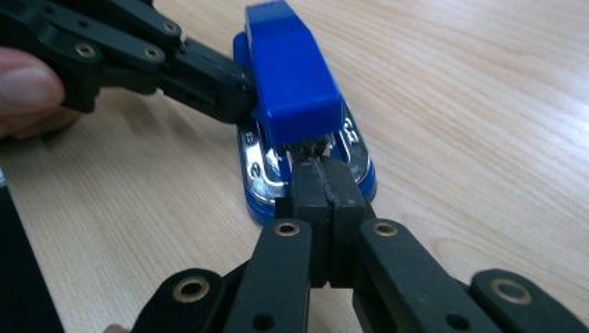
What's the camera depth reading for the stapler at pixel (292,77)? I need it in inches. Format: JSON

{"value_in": 3.6}

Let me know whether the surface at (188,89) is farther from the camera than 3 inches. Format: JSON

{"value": true}

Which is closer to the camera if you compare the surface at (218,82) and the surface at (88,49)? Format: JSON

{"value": "surface at (88,49)"}

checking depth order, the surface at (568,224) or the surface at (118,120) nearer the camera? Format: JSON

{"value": "surface at (568,224)"}

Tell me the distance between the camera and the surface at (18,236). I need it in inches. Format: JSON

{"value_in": 5.5}

